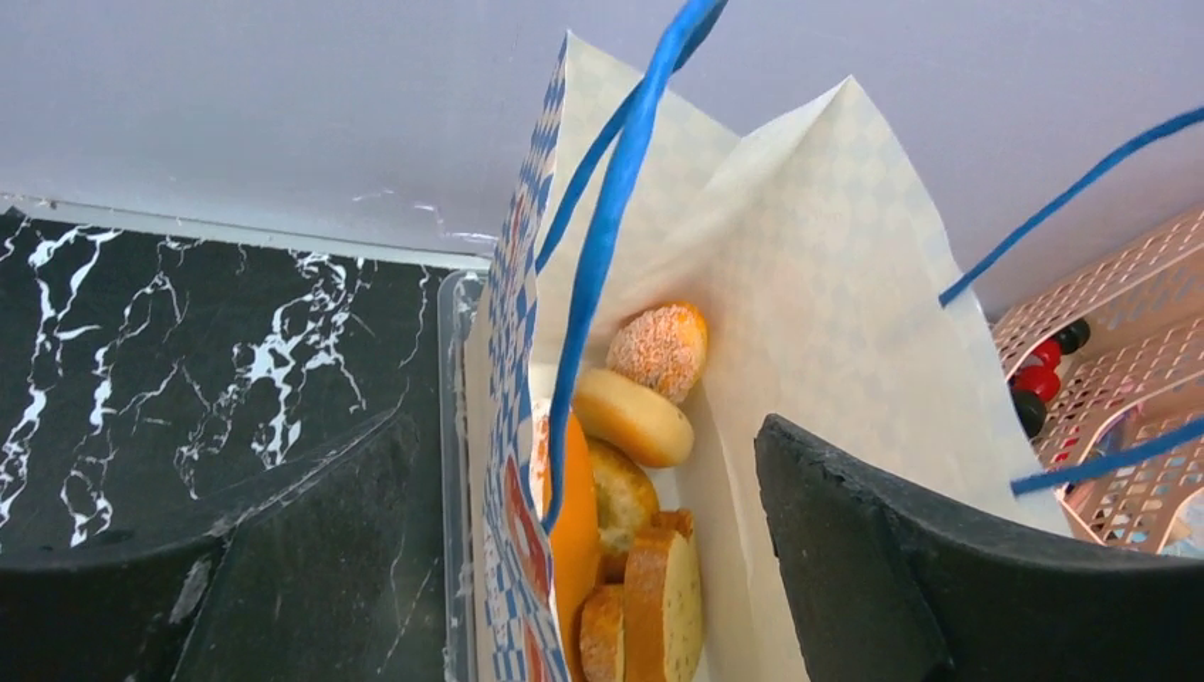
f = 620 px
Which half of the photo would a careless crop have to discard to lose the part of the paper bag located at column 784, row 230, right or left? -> right
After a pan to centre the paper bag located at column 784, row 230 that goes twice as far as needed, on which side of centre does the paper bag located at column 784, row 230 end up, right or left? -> left
